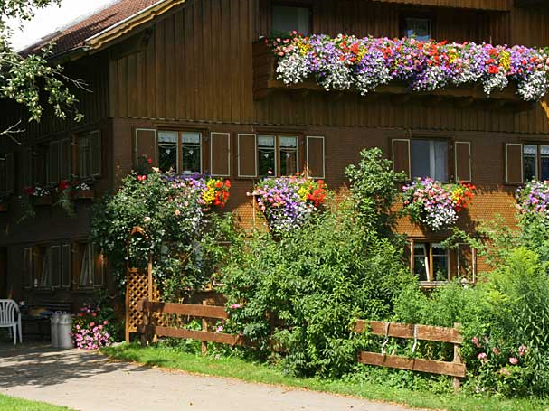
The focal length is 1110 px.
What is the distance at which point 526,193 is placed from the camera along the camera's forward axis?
91.6 ft

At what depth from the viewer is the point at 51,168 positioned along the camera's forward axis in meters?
26.6

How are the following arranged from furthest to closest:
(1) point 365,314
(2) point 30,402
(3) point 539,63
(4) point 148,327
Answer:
(3) point 539,63, (4) point 148,327, (1) point 365,314, (2) point 30,402

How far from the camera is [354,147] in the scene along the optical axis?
2663 cm

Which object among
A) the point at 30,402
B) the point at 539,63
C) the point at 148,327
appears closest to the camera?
the point at 30,402

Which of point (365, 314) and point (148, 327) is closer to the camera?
point (365, 314)

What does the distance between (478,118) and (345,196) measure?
14.9 ft

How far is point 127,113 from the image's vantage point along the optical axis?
23.9 metres

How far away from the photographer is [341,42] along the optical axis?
24621 mm

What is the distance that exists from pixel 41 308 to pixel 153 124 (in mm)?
5263

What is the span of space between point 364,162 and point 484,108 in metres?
3.96

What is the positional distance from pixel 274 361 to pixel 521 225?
886 cm

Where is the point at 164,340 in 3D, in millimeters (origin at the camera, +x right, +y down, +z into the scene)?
(-2167, 2646, 21776)

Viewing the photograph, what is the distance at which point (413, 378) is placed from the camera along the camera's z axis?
15707mm

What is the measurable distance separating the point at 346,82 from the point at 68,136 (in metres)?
6.56

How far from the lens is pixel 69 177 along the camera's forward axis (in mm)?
25563

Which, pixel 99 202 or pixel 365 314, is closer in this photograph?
pixel 365 314

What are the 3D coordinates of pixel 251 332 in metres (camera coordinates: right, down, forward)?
(-0.37, 2.11, 18.37)

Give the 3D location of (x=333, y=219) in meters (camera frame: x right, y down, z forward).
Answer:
(1.02, 0.24, 19.32)

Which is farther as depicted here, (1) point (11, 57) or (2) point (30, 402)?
(1) point (11, 57)

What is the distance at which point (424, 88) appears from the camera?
2574cm

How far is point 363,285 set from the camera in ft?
56.4

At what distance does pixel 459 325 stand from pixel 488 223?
504 inches
